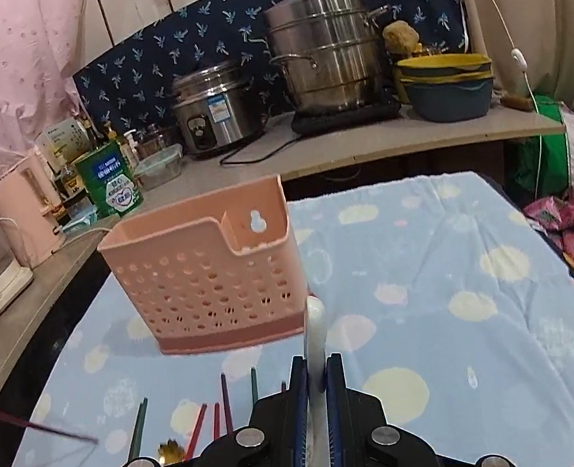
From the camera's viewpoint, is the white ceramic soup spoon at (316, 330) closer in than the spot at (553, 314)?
yes
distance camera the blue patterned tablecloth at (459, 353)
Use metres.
0.263 metres
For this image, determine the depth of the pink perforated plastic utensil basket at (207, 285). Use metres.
0.320 metres
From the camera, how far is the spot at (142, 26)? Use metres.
1.158 metres
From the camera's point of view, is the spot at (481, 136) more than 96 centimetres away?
no
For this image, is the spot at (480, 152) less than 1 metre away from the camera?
yes
